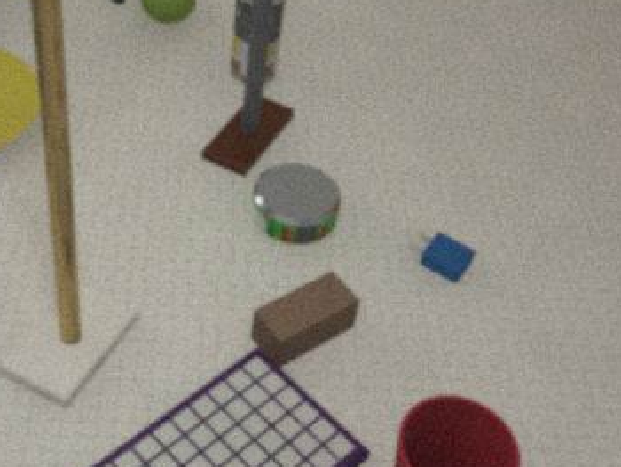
<question>At what distance from the camera does the cup seen at 453,466 appear?</question>
<answer>about 74.4 centimeters</answer>
<question>Taking 60 centimeters as the threshold, is the can seen at 295,203 beyond it from the camera?</question>
<answer>yep</answer>
<question>Need depth of the box seen at 304,318 from the camera.</question>
<answer>about 82.0 centimeters</answer>
